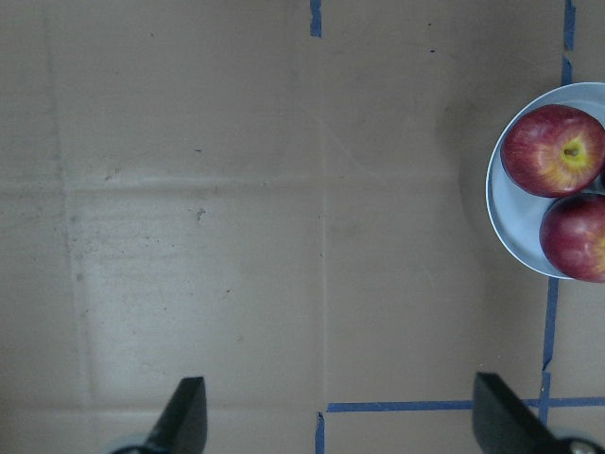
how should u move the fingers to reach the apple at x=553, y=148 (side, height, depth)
187 millimeters right, 101 millimeters up, 206 millimeters forward.
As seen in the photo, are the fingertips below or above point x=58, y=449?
Above.
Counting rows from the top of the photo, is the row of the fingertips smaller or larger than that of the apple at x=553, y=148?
Larger.
